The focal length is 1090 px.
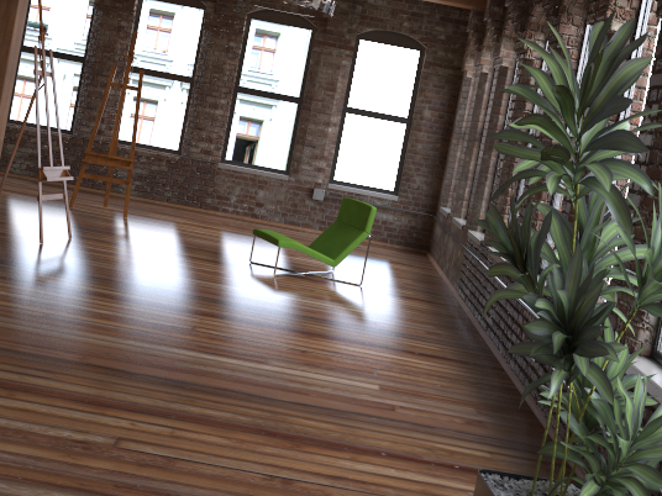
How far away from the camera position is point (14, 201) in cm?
1210

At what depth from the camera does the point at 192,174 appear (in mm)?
14592

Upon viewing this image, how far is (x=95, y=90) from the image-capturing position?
14.5 meters

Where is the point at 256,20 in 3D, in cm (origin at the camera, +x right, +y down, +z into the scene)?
(-101, -306, 1453)

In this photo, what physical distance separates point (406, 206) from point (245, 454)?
9865 millimetres

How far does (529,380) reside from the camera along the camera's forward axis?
7.22 m

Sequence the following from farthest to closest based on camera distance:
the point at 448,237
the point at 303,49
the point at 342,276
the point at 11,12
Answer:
the point at 303,49 → the point at 448,237 → the point at 342,276 → the point at 11,12

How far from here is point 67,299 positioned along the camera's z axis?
7559mm

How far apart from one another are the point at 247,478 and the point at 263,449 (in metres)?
0.42

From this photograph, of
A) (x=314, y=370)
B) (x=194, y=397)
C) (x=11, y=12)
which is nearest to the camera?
(x=194, y=397)

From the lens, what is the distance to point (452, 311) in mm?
10179

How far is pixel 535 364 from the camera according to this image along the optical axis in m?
7.10

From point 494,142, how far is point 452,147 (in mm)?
3069

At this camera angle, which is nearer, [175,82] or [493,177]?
[493,177]

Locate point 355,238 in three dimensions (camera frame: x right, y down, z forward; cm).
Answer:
(23, -9, 1055)

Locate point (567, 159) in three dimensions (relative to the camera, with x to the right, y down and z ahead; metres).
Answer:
(0.82, -0.31, 3.77)

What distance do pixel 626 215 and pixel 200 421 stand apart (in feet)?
8.24

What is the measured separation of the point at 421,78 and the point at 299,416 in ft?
30.8

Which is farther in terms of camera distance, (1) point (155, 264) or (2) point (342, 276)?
(2) point (342, 276)

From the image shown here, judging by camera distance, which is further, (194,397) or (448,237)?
(448,237)

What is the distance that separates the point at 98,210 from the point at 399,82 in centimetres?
446

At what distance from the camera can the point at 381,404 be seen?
249 inches

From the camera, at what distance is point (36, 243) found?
960 centimetres
